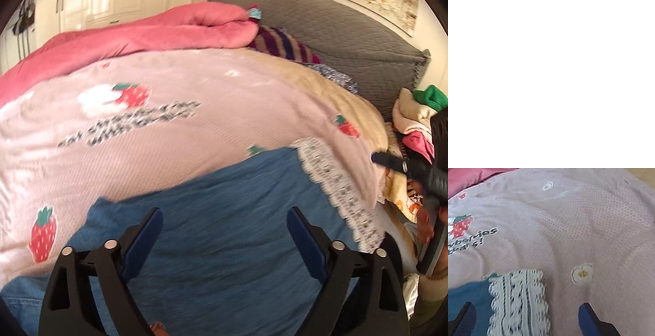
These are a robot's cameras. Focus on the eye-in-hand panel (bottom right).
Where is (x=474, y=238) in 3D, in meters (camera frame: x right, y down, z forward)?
(-0.168, -0.032, 0.374)

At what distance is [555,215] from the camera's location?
31.9cm

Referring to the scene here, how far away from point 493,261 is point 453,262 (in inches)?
4.27

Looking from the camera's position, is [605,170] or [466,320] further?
[605,170]

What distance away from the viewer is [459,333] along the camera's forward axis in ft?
0.26

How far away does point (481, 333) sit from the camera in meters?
0.18

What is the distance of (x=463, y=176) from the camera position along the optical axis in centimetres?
64.5

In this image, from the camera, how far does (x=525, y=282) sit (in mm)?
202

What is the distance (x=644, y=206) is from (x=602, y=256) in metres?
0.12

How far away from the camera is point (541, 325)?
0.16 meters

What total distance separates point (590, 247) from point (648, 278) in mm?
92

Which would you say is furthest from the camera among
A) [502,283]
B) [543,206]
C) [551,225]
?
[543,206]

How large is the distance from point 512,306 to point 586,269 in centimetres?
9.6

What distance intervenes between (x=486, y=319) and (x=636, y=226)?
0.760 feet

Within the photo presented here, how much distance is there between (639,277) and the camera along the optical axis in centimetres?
18.1

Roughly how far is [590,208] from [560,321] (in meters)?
0.20

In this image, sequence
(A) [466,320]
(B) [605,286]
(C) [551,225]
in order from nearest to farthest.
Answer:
1. (A) [466,320]
2. (B) [605,286]
3. (C) [551,225]

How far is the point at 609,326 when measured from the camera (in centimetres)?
8.9

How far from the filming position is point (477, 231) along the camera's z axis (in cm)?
38.9

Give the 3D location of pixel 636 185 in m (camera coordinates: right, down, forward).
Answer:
(0.169, -0.129, 0.308)

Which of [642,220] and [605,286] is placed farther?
[642,220]

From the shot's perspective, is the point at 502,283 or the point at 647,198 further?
the point at 647,198

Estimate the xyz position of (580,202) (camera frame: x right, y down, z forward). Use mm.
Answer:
(54, -90, 319)
